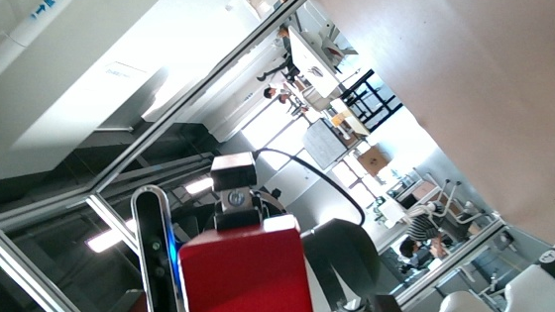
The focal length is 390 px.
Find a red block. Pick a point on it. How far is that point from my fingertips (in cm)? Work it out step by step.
Where the fingertips would meet: pixel (264, 302), depth ≈ 16.4 cm
Red block: pixel (246, 287), depth ≈ 16.6 cm
Forward = object depth − fingertip depth = 16.6 − 16.4 = 0.2 cm
Right of the fingertips ≈ -0.8 cm
Down from the fingertips ≈ -0.6 cm
Total distance = √(forward² + right² + down²) = √(0.2² + (-0.8)² + (-0.6)²) = 1.0 cm
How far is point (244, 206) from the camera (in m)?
0.223
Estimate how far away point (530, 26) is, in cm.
54.5
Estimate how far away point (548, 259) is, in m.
0.842
